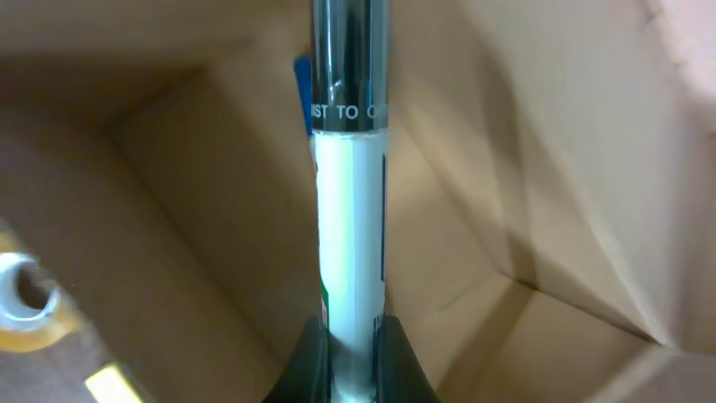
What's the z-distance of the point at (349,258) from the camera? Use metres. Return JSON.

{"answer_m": 0.077}

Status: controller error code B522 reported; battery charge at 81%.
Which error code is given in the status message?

B522

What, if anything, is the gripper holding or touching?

The gripper is holding a slender cylindrical object that is partly white and partly dark.

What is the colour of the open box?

Brown

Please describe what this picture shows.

A slender cylindrical object with a white section and a dark section is held by dark gripper tips above an open cardboard box, with a few blurred items on the surface outside the box.

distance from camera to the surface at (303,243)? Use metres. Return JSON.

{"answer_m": 0.193}

